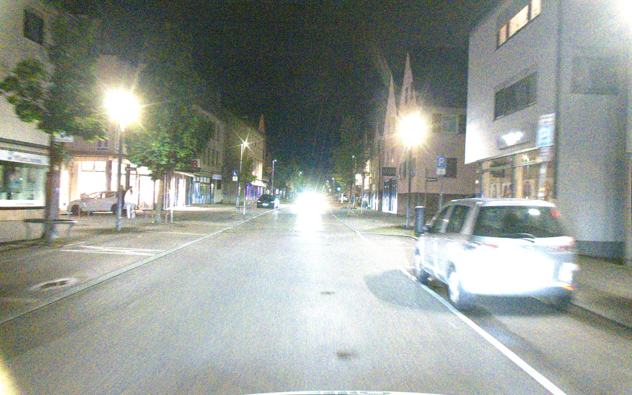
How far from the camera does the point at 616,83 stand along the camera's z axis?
1615 cm

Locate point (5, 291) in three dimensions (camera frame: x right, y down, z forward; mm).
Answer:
(-4712, 1384, 7939)

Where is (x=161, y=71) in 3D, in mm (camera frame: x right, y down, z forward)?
(-7426, -5458, 24766)

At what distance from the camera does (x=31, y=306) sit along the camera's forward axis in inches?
277

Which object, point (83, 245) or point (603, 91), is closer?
point (83, 245)

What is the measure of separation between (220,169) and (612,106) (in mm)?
52700

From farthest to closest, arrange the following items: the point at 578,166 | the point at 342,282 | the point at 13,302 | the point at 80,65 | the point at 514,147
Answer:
the point at 514,147 > the point at 578,166 > the point at 80,65 > the point at 342,282 > the point at 13,302

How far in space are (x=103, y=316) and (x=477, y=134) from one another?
20323mm

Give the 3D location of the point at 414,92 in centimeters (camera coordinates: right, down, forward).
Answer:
(683, -711, 3898)

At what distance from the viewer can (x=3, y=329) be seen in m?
5.95

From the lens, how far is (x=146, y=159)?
928 inches

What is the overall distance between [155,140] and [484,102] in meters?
14.5

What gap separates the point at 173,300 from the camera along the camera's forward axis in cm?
768

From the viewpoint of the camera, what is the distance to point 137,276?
9.91m

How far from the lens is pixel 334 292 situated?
28.4ft

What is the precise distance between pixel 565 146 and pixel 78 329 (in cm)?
1452

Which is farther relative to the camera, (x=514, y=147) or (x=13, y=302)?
(x=514, y=147)

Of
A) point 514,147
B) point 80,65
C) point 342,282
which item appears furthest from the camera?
point 514,147

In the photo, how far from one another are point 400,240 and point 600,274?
8973 mm

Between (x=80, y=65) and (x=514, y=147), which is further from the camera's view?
(x=514, y=147)

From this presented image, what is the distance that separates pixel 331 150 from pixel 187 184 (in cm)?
1480

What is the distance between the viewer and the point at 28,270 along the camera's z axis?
9897 mm

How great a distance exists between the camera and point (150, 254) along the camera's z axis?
1320 centimetres
